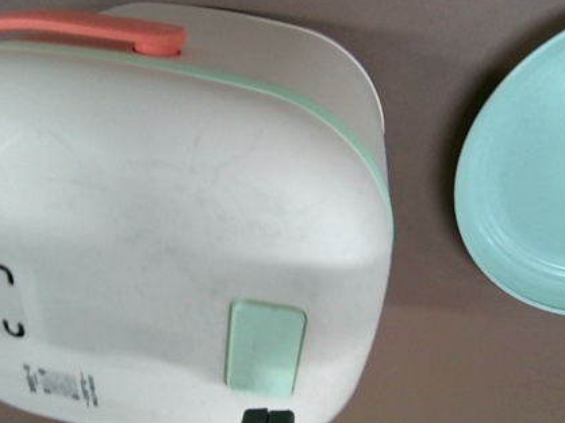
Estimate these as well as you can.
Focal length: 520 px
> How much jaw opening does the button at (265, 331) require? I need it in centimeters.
2.5 cm.
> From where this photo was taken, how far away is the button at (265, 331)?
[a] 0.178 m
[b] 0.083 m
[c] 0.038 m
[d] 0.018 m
[a]
